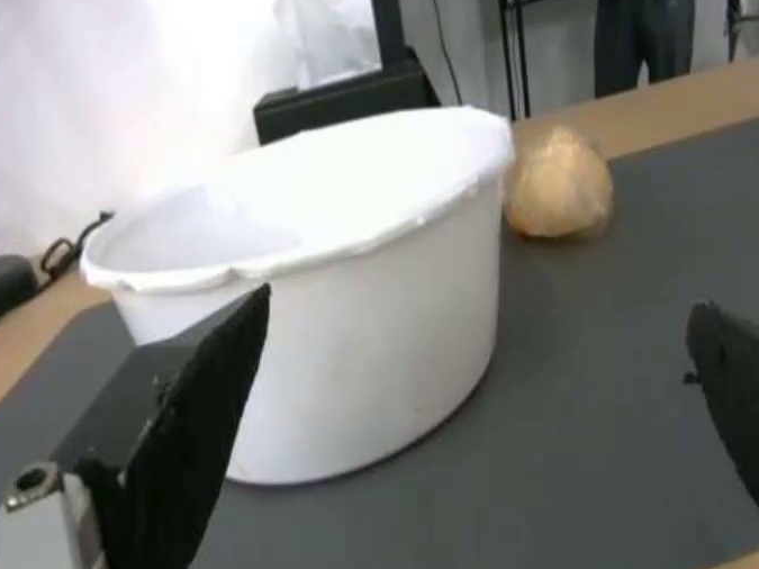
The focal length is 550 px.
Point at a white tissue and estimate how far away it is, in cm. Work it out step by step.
Position in the image: (324, 12)
Edges: (286, 36), (373, 13)
Size in the image = sqrt((373 - 286)^2 + (36 - 13)^2) = 90 px
Real size ≈ 10.6 cm
Distance from the camera = focal length * real size / size in the image = 550 * 10.6 / 90 = 64.8 cm
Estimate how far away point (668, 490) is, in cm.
21.1
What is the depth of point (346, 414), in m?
0.234
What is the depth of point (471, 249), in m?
0.242
